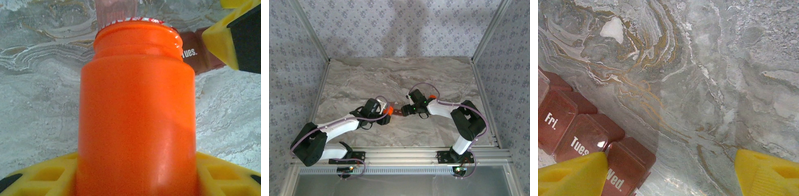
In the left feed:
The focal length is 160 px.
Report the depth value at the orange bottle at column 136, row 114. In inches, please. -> 2.2
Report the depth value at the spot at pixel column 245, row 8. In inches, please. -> 3.9
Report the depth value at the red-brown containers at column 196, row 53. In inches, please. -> 5.5
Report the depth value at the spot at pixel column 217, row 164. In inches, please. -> 2.7
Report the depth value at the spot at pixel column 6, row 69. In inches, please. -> 4.6
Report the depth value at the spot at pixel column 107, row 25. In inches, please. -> 2.6
